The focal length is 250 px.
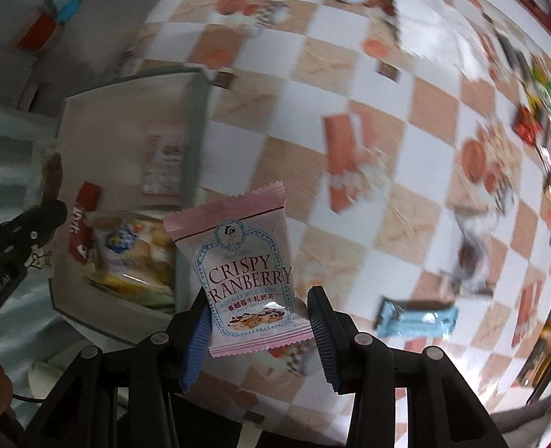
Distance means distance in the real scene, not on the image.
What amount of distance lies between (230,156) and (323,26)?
0.631 feet

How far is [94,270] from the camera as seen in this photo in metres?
0.197

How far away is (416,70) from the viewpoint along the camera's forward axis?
20.2 centimetres

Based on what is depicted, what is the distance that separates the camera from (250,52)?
21.7 cm

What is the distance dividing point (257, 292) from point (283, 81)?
0.675ft

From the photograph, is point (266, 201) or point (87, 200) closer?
point (266, 201)

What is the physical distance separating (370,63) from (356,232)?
0.182 m

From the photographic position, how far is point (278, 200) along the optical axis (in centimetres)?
9.2

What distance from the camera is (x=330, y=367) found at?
74 mm

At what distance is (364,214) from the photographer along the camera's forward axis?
8.49 inches

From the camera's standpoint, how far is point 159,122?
191mm

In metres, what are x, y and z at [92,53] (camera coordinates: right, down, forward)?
(-0.238, -0.234, 0.197)

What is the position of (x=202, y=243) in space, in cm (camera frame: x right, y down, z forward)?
(-2.8, 0.8, 9.3)

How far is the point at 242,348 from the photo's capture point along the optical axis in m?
0.120

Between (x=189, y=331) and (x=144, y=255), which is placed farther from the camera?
(x=144, y=255)

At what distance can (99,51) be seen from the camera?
0.643ft

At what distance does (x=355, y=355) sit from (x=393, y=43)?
1.009 feet

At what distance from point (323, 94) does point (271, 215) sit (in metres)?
0.179

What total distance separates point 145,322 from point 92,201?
0.436ft

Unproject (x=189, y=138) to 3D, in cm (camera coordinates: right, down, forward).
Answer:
(-7.9, -8.0, 20.9)
